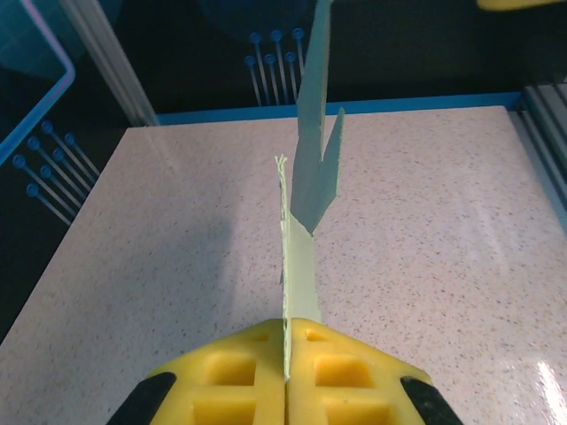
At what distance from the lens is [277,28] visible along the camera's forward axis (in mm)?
567

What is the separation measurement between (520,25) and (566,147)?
20.1 cm

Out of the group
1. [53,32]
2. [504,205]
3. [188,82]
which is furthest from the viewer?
[188,82]

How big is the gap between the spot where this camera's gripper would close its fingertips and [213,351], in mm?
27

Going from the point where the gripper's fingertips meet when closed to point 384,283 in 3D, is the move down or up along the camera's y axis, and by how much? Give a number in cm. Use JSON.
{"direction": "down", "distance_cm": 5.2}

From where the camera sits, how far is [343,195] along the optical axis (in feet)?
1.66

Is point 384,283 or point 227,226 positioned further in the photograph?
point 227,226

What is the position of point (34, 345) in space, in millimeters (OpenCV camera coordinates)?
(-314, 169, 431)

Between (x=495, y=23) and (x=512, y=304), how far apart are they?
419 mm

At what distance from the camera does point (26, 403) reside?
1.274 feet

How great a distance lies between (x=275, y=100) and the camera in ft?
2.22

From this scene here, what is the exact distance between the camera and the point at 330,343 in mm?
76

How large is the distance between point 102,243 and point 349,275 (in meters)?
0.37

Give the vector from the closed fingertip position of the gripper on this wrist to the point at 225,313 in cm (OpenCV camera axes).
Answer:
(-7.2, 8.9, 32.5)

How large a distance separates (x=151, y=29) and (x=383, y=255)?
53.5 cm

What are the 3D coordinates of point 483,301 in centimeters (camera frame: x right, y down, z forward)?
(22.3, 10.0, 38.1)

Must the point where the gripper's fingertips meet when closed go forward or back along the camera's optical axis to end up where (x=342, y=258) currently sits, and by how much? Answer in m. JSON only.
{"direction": "forward", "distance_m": 0.349}

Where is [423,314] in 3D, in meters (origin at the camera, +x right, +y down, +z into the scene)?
(0.156, 0.115, 0.382)

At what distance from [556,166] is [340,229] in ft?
1.04

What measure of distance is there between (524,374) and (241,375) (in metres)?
0.38

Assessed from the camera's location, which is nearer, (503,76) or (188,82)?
(503,76)

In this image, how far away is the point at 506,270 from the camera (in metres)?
0.40

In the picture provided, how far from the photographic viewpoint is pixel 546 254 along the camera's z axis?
1.321 ft

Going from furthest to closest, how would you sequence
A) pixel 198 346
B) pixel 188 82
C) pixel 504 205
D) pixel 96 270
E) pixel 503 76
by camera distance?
pixel 188 82, pixel 503 76, pixel 96 270, pixel 504 205, pixel 198 346

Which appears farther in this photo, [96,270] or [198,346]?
[96,270]

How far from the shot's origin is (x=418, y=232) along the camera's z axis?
1.473 ft

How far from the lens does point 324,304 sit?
1.338 ft
